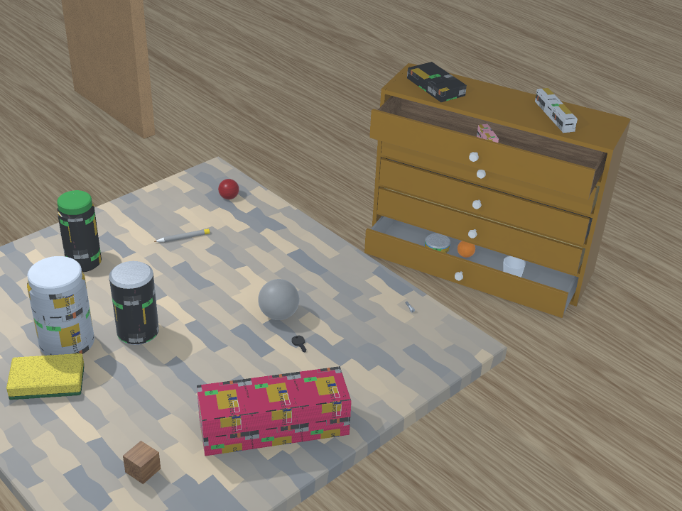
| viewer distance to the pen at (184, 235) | 176cm. |
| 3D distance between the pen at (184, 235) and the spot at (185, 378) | 36cm. |
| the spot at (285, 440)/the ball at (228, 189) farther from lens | The ball at (228, 189). |
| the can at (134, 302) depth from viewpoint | 148cm. |
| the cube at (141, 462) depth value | 130cm. |
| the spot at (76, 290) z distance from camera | 144cm. |
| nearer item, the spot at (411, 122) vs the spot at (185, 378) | The spot at (185, 378). |
